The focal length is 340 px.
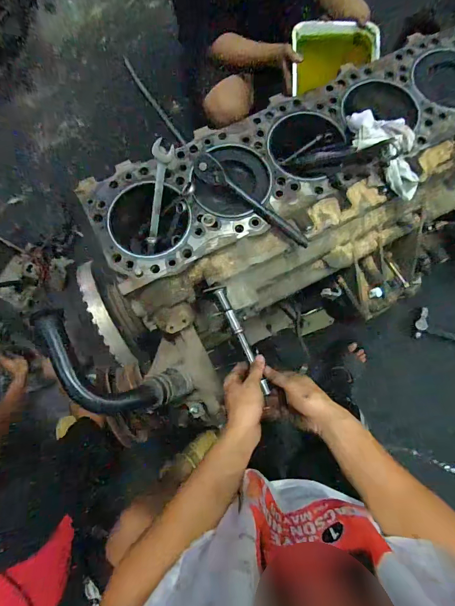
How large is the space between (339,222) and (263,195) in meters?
0.144

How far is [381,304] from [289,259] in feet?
0.919

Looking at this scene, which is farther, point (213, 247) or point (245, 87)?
point (245, 87)

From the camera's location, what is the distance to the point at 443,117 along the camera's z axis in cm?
61.6

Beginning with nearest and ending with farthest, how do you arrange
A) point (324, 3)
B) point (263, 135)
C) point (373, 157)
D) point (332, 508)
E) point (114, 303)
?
point (332, 508), point (373, 157), point (263, 135), point (114, 303), point (324, 3)

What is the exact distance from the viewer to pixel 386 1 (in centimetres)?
91.3

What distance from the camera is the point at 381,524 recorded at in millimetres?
401

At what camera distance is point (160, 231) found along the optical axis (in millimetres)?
625

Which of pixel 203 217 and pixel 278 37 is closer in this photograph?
pixel 203 217

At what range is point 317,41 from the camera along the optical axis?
897mm

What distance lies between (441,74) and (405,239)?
1.014ft

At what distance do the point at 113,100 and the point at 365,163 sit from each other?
43.6 centimetres

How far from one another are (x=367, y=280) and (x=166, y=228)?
44.5 centimetres

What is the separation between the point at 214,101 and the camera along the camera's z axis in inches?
41.05

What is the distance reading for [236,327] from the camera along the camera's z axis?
0.562 metres

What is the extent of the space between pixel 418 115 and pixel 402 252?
0.855 feet

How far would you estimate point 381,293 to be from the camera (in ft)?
2.420

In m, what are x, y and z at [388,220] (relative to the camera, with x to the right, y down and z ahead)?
(0.308, -0.159, 0.655)

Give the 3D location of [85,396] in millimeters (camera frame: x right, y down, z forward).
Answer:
(-182, 119, 422)

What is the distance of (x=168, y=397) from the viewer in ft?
1.612

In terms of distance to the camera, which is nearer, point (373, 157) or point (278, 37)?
point (373, 157)

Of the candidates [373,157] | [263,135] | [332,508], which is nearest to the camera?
[332,508]

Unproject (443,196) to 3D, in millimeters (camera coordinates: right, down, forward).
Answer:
(427, -211, 678)
